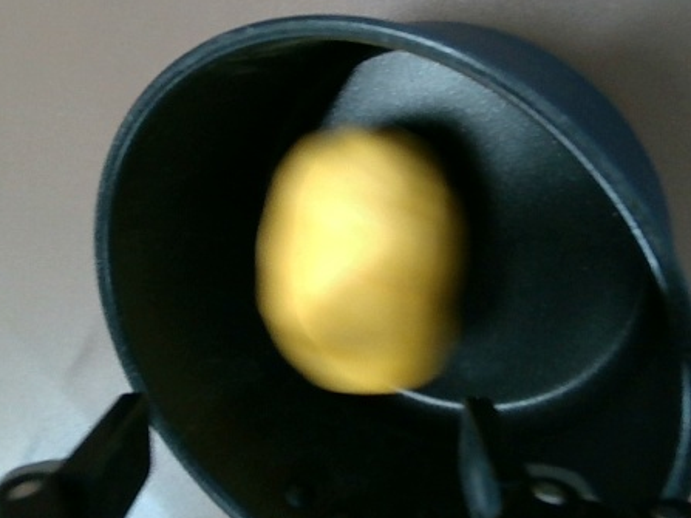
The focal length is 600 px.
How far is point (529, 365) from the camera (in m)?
0.21
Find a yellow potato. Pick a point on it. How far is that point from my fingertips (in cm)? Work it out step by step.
Where the fingertips would meet: pixel (310, 415), depth ≈ 16.4 cm
Yellow potato: pixel (362, 224), depth ≈ 16.0 cm
Ahead = object depth - fingertip depth = 16.0 - 16.4 = -0.4 cm
Right of the fingertips ≈ 1.4 cm
Down from the fingertips ≈ -5.2 cm
Distance = sqrt(ahead^2 + right^2 + down^2) = sqrt((-0.4)^2 + 1.4^2 + (-5.2)^2) = 5.4 cm
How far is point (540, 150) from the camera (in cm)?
19.3
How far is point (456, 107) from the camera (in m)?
0.20
